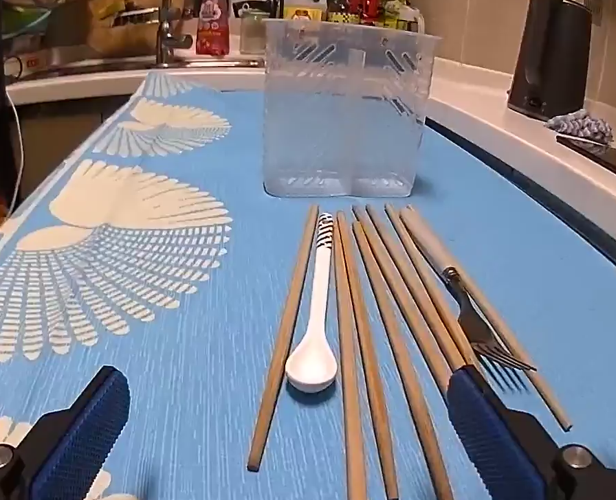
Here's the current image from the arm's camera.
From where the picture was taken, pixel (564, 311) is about 9.7 in away.
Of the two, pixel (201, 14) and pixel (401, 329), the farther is pixel (201, 14).
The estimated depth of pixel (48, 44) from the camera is 41.4 in.
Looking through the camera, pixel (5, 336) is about 6.8 in away.
